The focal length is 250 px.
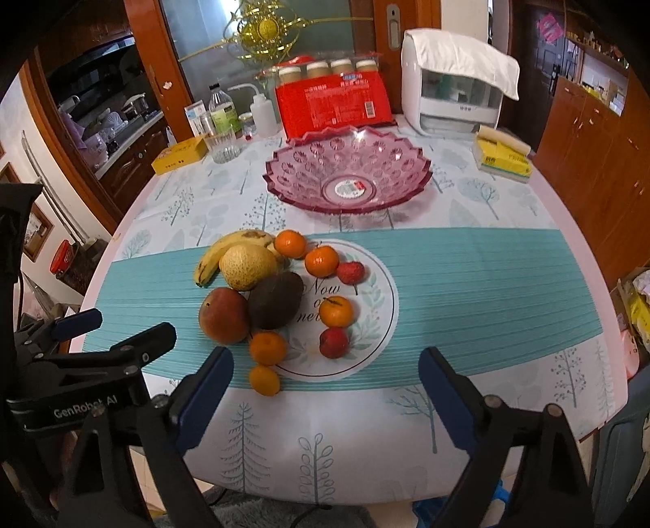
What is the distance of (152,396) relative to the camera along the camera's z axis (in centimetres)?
26.2

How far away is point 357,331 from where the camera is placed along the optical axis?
291 millimetres

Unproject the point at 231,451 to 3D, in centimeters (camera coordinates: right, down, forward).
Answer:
(-11.0, 20.1, 22.3)

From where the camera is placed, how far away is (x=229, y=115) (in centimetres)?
56.0

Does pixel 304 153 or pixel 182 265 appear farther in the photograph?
pixel 304 153

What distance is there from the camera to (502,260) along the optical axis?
31.6 centimetres

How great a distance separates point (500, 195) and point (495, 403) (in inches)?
19.34

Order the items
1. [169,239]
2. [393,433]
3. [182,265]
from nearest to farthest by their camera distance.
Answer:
[393,433] < [182,265] < [169,239]

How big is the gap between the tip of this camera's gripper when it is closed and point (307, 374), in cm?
15.9

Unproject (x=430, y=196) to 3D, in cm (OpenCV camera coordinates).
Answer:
(18.9, -15.0, 40.3)

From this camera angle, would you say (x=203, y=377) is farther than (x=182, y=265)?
No

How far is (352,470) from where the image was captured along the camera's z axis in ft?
0.670

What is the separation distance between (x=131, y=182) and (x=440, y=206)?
1.711 metres

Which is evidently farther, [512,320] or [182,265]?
[182,265]

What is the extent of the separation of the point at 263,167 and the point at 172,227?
9.54 inches

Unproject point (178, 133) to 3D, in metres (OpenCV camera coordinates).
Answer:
(-0.538, -0.531, 0.673)

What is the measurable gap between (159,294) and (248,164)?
36.4 centimetres

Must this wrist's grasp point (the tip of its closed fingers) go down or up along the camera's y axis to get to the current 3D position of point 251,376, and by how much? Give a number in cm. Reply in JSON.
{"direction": "down", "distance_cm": 7.0}

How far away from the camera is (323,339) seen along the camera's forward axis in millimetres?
263

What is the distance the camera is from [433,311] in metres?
0.292

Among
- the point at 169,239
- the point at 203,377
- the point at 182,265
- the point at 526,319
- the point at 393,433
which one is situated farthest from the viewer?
the point at 169,239

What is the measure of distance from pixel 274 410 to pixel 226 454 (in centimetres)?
8.5

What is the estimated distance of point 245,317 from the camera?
0.281 meters

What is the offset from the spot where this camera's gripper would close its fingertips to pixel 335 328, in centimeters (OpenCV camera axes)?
(0.9, 1.8, 13.9)

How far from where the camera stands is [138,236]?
0.453 meters

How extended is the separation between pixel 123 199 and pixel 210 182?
1.161 metres

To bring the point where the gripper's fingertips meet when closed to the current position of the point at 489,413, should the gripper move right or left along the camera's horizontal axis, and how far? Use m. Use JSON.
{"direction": "right", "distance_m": 0.056}
